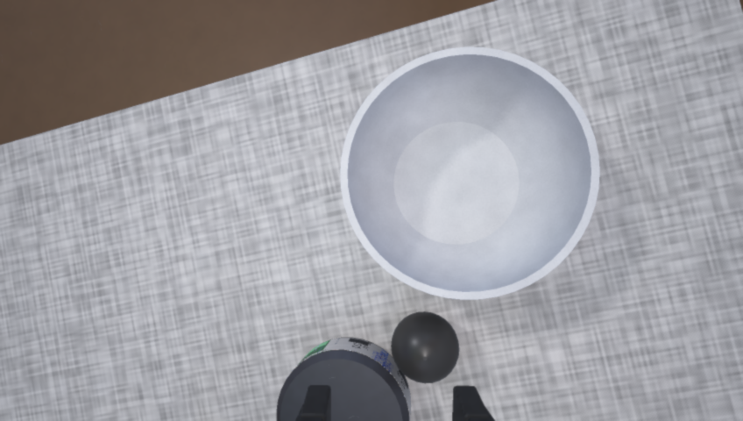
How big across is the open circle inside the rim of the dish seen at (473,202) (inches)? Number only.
5.0
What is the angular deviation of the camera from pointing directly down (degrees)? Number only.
8
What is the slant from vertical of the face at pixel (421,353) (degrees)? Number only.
82
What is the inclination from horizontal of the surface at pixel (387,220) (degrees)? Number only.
56
